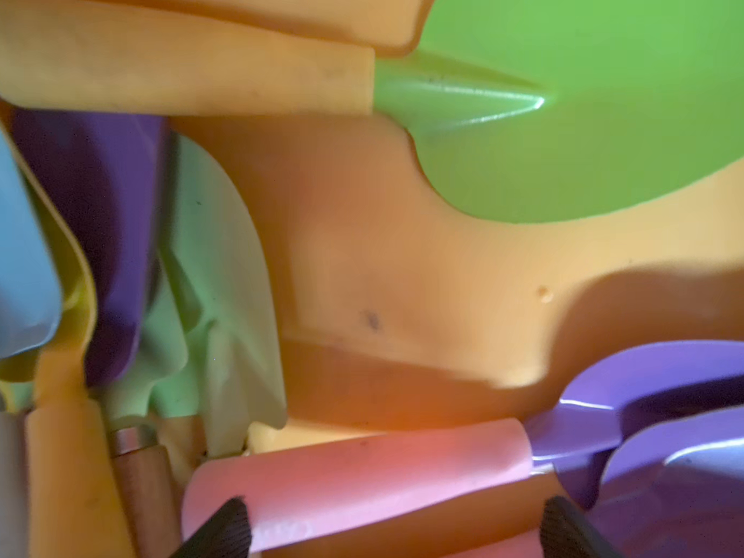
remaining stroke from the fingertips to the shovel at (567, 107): 2.0 inches
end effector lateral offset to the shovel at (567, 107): Right: 1.9 inches
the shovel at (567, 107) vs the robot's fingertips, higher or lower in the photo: Higher
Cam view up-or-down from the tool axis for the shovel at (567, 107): Up
